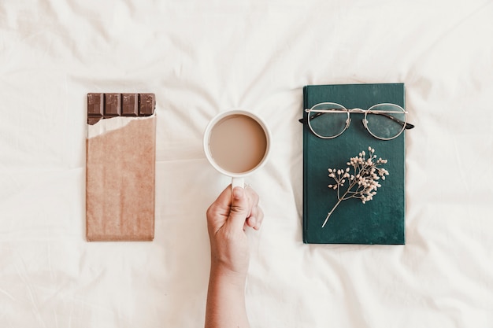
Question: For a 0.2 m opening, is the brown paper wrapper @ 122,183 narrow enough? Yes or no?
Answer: yes

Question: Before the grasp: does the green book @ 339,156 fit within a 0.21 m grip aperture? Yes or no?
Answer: yes

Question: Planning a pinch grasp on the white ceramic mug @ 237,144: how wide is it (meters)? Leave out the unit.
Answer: 0.083

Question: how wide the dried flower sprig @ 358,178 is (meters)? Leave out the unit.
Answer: 0.055

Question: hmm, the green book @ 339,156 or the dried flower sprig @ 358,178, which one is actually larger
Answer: green book

